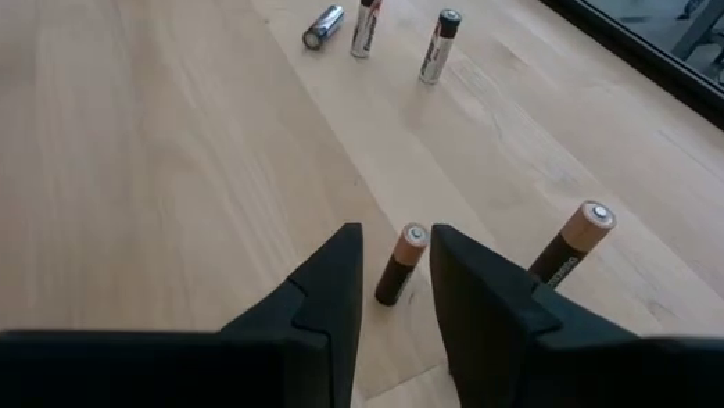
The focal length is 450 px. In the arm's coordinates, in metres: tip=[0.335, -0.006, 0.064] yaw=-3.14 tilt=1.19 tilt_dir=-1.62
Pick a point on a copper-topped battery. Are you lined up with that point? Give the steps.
Copper-topped battery: at (398, 264)
Going straight down, the gripper lands at: (359, 367)
Error right in the picture: about 0.010 m
Error up in the picture: about 0.025 m
Picture right, in the arm's axes = (cos(yaw), sin(yaw)) = (cos(-3.14), sin(-3.14)) = (-1.000, -0.002)
Picture up, in the arm's axes = (-sin(yaw), cos(yaw)) = (0.002, -1.000)
Move = error right * picture right + error up * picture up = 0.010 * (-1.000, -0.002) + 0.025 * (0.002, -1.000) = (-0.010, -0.025) m
Goal = tip + move = (0.335, -0.006) + (-0.010, -0.025) = (0.325, -0.031) m
Length of the move = sqrt((-0.010)^2 + (-0.025)^2) = 0.027 m
Lined up (within 0.02 m)? 0.027 >= 0.02, so no
